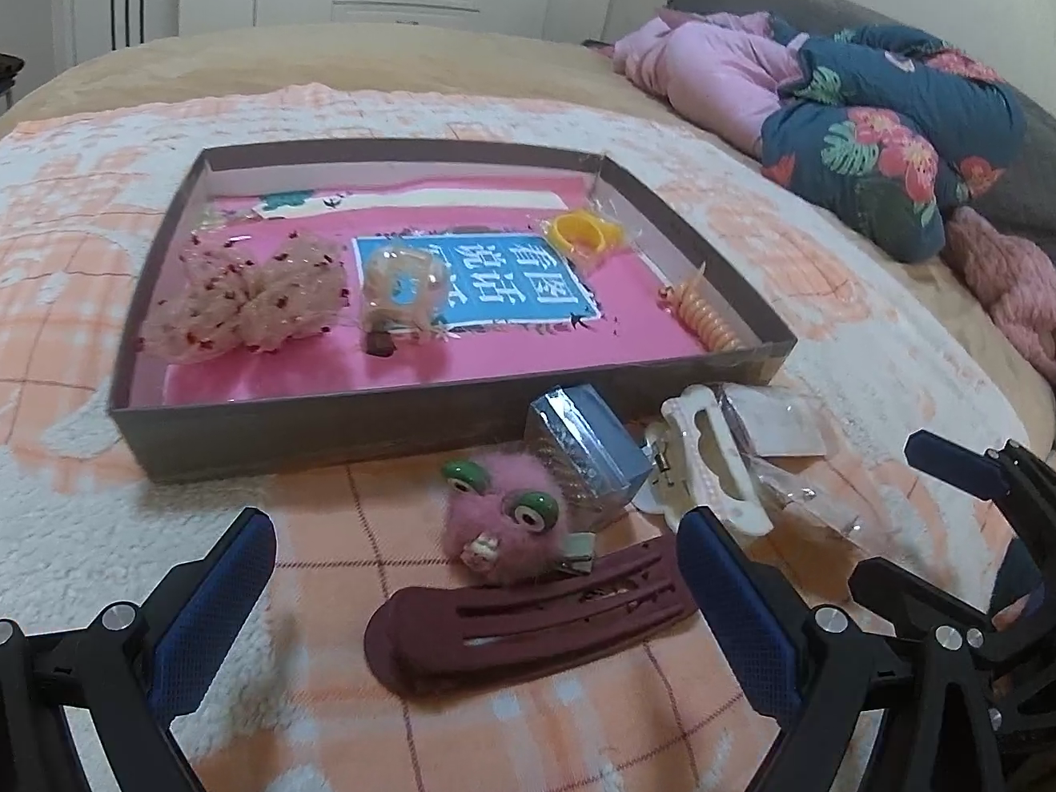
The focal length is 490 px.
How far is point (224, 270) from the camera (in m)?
0.191
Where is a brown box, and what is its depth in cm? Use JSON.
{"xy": [313, 422], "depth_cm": 14.8}
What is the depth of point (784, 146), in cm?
59.5
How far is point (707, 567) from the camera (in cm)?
9.0
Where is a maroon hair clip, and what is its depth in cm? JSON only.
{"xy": [531, 626], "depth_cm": 12.7}
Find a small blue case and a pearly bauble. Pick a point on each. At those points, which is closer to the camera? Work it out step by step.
Small blue case: pixel (583, 442), depth: about 15.7 cm
Pearly bauble: pixel (403, 289), depth: about 20.3 cm
Comparison: 15.7 < 20.3
Answer: small blue case
